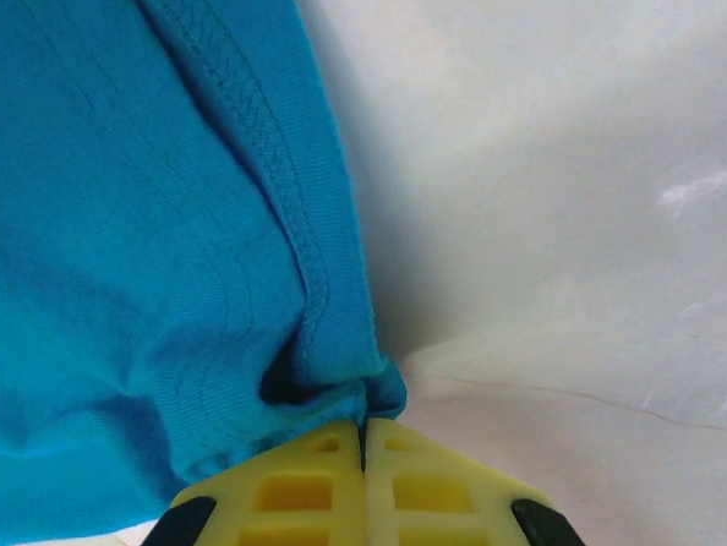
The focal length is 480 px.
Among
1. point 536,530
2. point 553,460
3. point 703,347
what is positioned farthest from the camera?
point 553,460

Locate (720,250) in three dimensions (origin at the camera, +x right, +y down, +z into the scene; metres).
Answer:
(0.055, -0.003, 0.074)

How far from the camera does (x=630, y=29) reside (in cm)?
6.2

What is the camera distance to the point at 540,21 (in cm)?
6.4

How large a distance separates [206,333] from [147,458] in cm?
5.0

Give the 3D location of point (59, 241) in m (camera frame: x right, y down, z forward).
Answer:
(-0.064, -0.007, 0.100)

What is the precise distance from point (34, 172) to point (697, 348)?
0.419 ft

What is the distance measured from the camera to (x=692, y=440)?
9.4 centimetres

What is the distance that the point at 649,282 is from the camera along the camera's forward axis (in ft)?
0.26

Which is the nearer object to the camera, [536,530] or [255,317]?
[536,530]

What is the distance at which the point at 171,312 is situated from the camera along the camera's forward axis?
0.10 meters

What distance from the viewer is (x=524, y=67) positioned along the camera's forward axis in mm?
68

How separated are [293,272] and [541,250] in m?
0.04

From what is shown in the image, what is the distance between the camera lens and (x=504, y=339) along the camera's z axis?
0.303 feet

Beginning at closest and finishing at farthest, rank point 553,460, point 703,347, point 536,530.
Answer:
point 536,530, point 703,347, point 553,460

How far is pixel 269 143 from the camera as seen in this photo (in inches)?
3.13

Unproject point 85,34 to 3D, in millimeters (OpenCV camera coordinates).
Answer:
(-45, -39, 77)

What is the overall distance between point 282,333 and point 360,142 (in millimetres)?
39

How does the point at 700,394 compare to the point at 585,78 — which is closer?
the point at 585,78

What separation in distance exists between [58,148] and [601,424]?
119 millimetres

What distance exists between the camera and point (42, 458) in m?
0.14

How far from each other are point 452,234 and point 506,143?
0.058 feet
